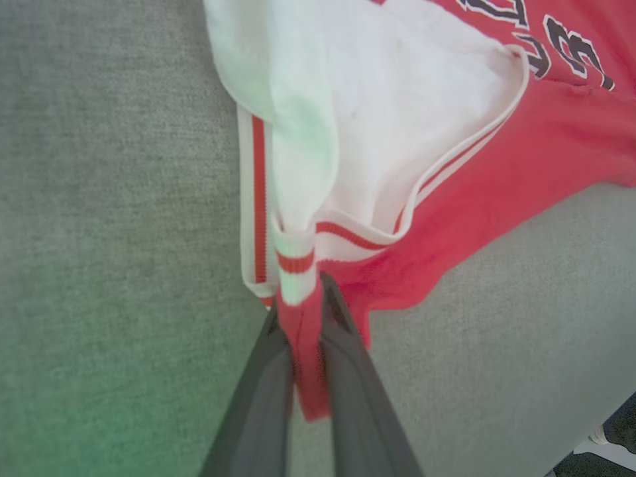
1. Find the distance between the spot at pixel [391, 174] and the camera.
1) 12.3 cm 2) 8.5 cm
1
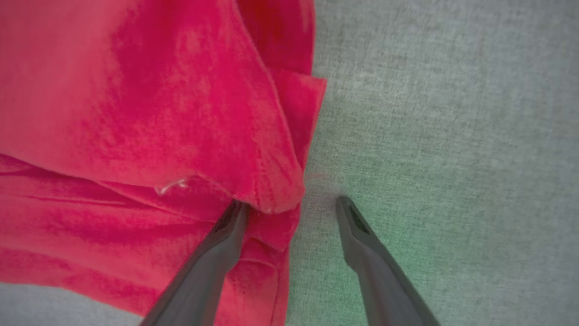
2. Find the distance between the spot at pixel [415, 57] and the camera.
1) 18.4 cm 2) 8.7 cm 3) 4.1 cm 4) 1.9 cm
2
